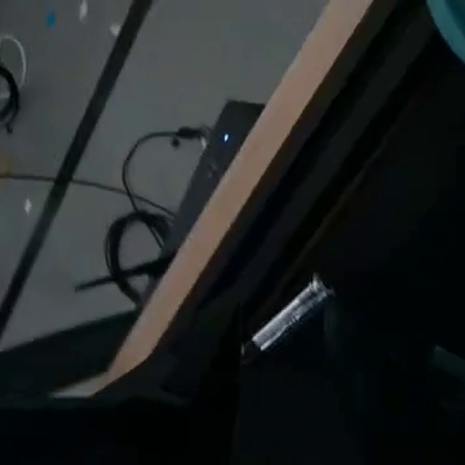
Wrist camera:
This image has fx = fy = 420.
(1) Describe the move, relative to the hand, that would put the fingertips at the silvery battery at pixel [288, 317].
Solution: right: 0.2 inches, down: 0.7 inches, forward: 1.0 inches
